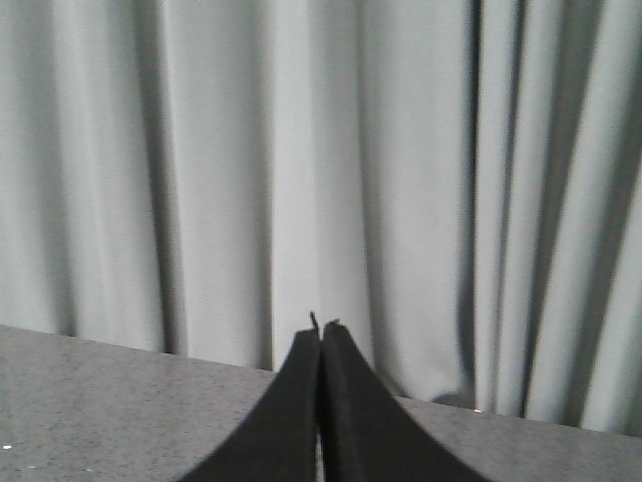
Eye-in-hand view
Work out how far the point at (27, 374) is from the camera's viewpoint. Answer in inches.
23.7 inches.

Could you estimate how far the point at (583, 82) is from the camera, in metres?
0.481 metres.

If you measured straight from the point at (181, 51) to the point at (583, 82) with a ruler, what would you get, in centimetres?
41.3 centimetres.

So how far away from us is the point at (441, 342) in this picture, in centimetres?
57.9 centimetres.

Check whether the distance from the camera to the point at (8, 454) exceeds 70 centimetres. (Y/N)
N.

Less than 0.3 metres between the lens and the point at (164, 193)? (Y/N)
N.

